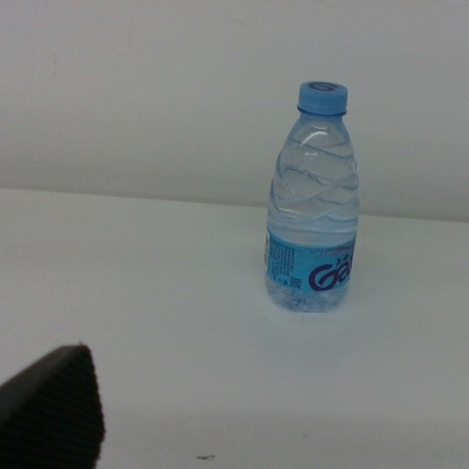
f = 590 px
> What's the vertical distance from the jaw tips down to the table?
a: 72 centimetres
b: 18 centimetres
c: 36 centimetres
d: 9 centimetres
b: 18 centimetres
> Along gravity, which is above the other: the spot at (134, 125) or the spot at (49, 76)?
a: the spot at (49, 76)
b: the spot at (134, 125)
a: the spot at (49, 76)
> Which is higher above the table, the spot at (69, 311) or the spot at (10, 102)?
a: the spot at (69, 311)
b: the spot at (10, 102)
b: the spot at (10, 102)
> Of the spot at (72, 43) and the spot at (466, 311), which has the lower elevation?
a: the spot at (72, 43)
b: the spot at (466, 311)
b: the spot at (466, 311)
